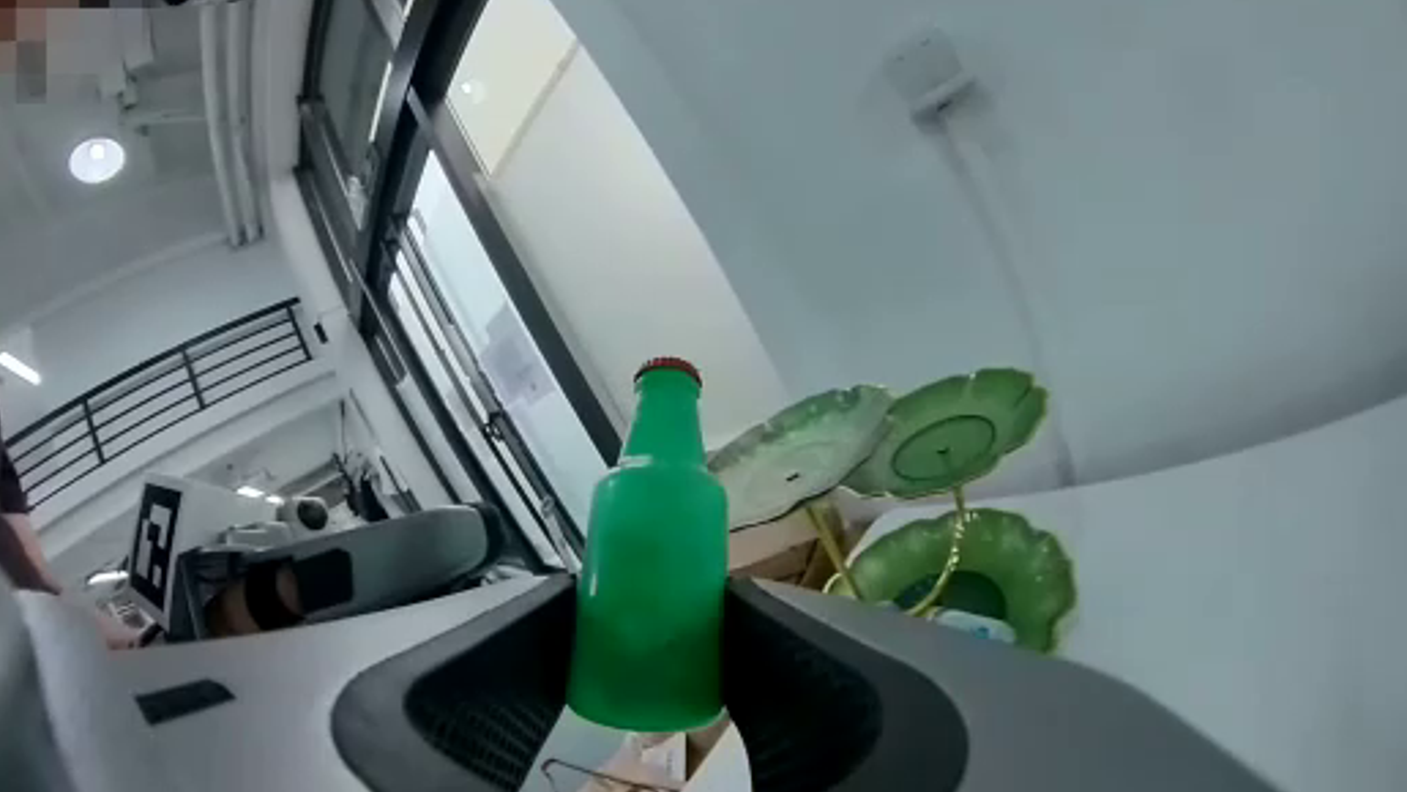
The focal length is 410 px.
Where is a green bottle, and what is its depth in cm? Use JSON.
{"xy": [654, 553], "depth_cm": 8.9}
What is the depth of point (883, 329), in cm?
52.0
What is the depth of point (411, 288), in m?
2.184
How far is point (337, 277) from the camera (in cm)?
324.5
